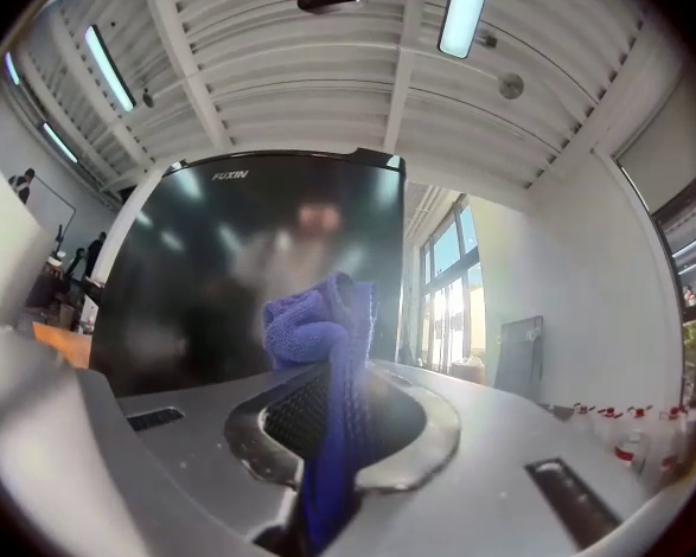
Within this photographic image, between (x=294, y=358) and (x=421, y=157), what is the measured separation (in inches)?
86.38

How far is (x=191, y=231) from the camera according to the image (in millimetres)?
152

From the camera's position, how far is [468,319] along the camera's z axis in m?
3.382

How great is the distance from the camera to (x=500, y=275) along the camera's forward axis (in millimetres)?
2227

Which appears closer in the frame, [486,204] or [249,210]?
[249,210]

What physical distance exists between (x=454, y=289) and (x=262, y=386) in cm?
495.5

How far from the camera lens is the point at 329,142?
5.447ft

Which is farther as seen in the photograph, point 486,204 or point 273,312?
point 486,204

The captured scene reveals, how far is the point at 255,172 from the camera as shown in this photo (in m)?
0.161

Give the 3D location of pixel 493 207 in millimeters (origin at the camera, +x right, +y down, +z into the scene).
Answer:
(2449, -1157, 2392)

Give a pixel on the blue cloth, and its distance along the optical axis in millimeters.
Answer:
[325, 357], 97 millimeters

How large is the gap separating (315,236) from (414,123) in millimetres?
2045

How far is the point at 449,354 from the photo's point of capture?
3.759m

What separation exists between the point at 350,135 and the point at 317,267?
6.904ft

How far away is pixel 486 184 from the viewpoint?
1616 millimetres

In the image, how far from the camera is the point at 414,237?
6128 millimetres

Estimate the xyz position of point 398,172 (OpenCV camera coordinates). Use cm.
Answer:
(5.4, -11.2, 16.9)

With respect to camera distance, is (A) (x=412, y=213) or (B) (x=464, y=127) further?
(A) (x=412, y=213)
